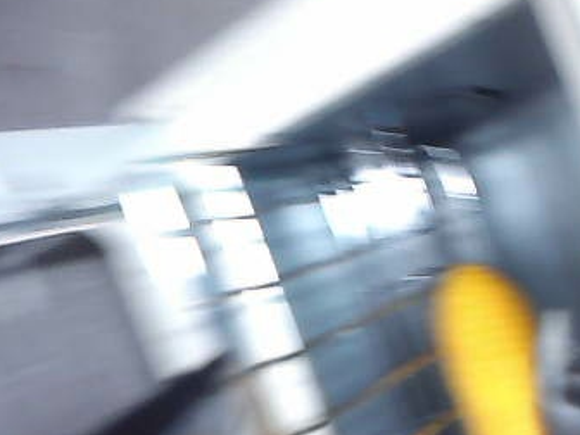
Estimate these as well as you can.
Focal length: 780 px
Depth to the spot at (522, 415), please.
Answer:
around 10.1 centimetres
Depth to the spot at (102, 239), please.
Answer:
around 30.0 centimetres
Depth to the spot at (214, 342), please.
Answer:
around 29.4 centimetres
